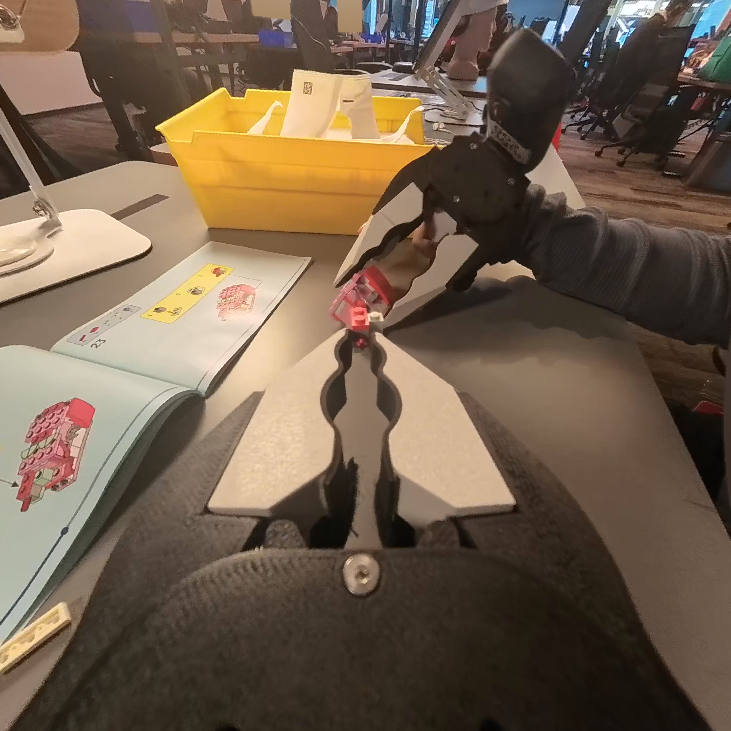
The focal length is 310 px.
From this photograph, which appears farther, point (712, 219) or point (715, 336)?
point (712, 219)

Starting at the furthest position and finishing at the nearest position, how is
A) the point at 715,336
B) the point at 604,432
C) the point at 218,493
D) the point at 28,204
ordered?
the point at 28,204 → the point at 715,336 → the point at 604,432 → the point at 218,493

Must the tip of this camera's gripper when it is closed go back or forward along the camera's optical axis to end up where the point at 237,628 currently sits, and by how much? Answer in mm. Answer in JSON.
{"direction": "back", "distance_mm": 108}

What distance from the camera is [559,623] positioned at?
0.148 ft

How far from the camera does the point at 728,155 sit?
2.70 metres

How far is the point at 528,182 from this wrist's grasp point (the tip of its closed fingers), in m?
0.19

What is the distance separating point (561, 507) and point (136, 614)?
8.0cm

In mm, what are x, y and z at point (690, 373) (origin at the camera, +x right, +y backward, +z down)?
(1294, -1220, 31)

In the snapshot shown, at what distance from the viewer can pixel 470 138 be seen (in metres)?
0.23

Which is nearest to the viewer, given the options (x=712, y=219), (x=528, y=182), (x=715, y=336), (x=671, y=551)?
(x=671, y=551)

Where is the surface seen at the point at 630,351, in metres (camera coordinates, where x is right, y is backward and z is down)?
(0.226, -0.262, -0.012)

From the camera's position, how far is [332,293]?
295 millimetres

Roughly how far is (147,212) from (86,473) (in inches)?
15.07

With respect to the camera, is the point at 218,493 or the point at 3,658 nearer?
the point at 218,493

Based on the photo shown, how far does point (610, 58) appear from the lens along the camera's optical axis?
3759 millimetres

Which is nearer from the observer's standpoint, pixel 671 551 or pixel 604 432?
pixel 671 551

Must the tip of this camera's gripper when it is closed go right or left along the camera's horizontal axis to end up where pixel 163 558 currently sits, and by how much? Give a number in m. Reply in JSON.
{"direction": "left", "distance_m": 0.037}

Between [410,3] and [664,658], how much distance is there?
700.3 centimetres

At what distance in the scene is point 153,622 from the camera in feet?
0.15

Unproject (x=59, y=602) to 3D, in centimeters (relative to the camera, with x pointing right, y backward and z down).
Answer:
(-12.9, -13.0, 10.0)

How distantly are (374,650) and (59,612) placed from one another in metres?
0.16

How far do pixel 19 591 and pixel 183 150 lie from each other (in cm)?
35.6

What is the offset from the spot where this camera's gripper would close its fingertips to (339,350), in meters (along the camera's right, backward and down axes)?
(-0.010, 0.034, 0.010)

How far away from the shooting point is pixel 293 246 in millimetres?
355

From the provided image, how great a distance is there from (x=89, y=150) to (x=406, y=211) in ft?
12.48

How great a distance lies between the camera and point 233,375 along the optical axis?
0.22m

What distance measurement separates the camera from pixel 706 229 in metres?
2.21
